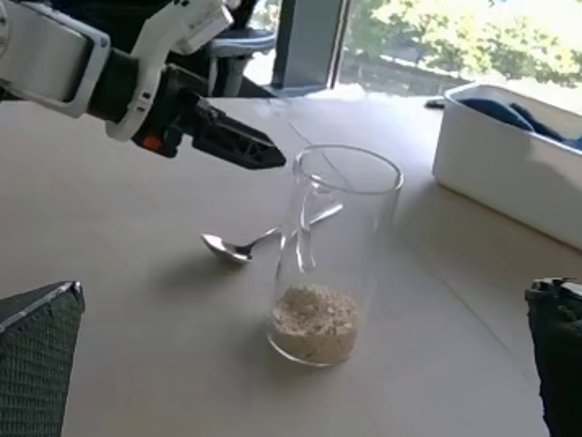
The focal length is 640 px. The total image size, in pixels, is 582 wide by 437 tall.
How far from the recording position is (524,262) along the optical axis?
55.9cm

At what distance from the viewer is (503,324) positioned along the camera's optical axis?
1.555 ft

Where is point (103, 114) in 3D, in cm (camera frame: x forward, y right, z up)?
(43.0, -12.7, 7.0)

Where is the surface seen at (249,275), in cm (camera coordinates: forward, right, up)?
(47.5, -3.1, -4.3)

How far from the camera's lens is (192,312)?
43.0 cm

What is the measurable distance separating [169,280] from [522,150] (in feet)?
1.105

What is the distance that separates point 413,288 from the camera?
49.7 cm

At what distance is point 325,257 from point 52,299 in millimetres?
310

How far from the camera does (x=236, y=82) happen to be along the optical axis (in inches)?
47.13

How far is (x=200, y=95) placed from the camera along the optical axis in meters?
0.463

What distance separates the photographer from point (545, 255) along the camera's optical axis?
57.6 centimetres

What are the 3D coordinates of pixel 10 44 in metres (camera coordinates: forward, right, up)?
(0.382, -0.170, 0.105)

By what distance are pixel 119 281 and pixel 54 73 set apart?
0.146 metres

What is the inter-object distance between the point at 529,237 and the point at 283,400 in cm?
32.7

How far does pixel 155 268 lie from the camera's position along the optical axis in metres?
0.463

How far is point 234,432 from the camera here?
0.347m

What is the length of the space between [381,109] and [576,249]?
13.02 inches

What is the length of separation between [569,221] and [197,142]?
337mm
